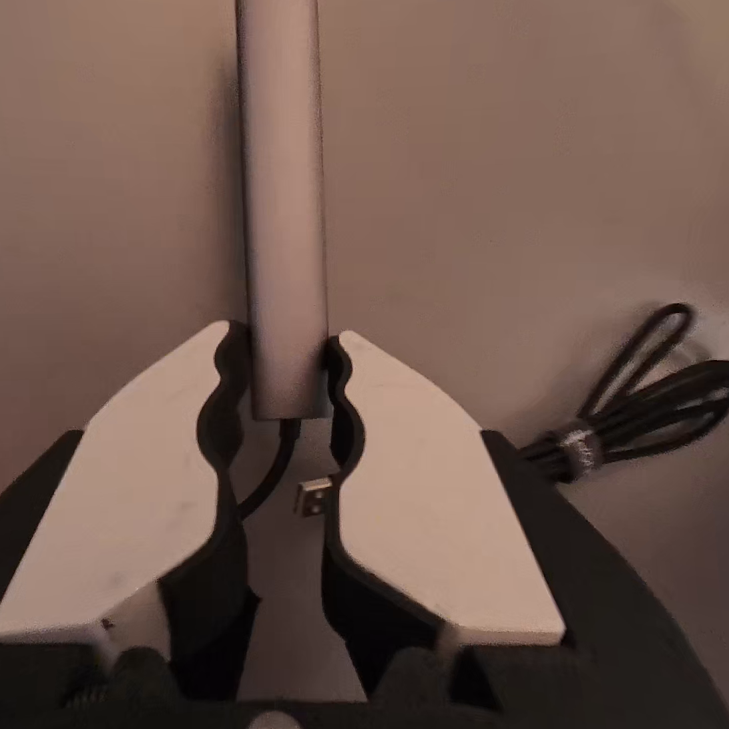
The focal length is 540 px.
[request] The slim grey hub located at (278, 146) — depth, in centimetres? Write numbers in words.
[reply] Thirteen centimetres.
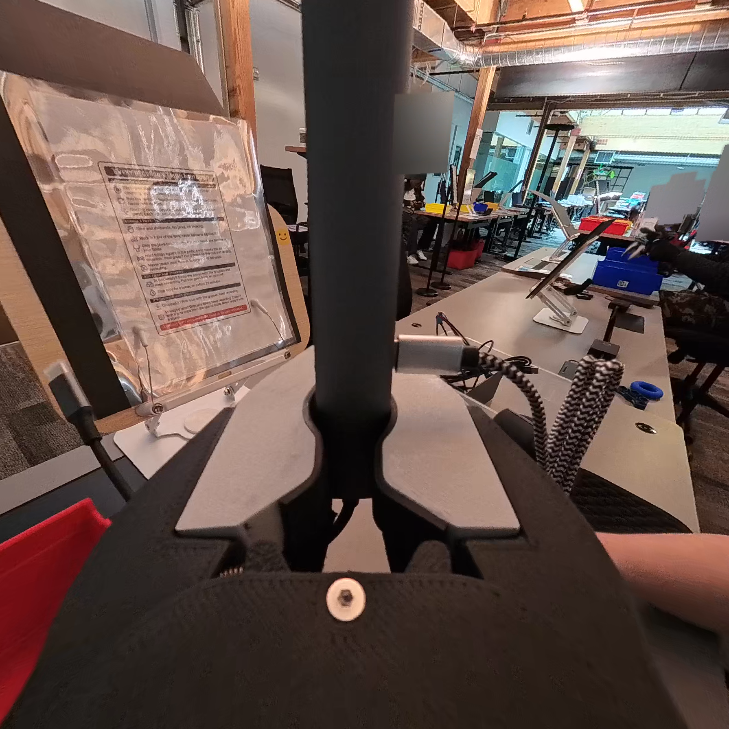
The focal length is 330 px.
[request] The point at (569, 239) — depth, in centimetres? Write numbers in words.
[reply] Two hundred seven centimetres.
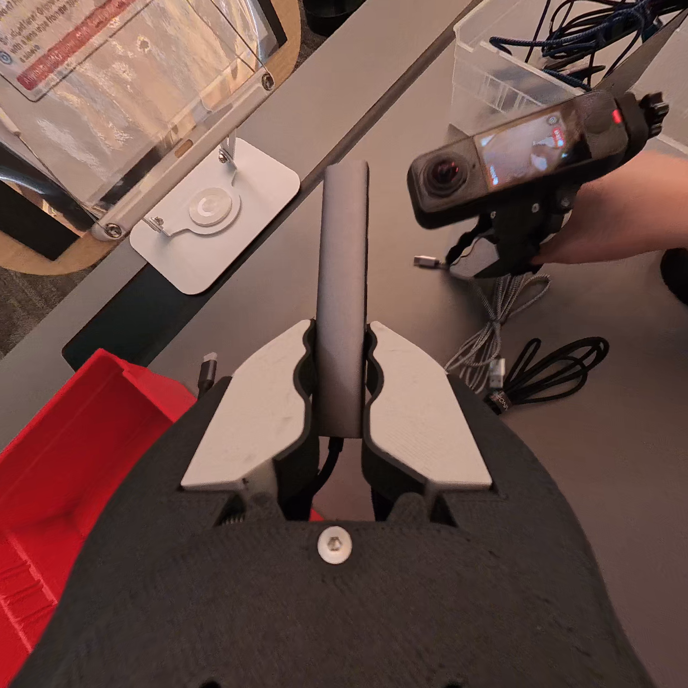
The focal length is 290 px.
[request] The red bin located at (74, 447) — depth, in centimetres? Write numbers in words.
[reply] Twenty-nine centimetres.
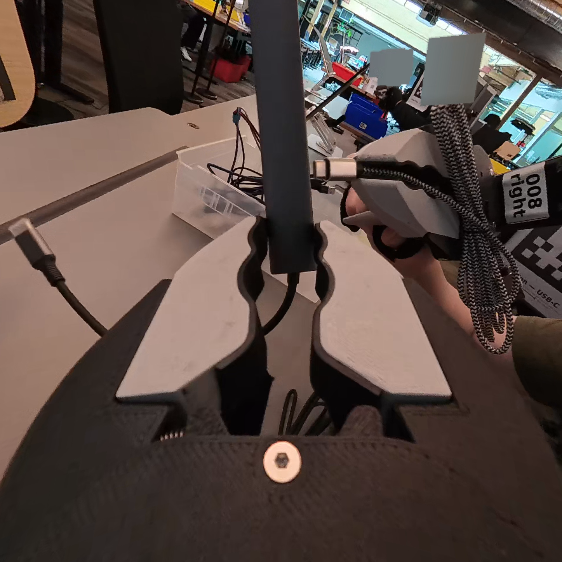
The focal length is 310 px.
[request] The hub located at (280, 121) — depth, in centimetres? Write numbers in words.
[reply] Thirteen centimetres.
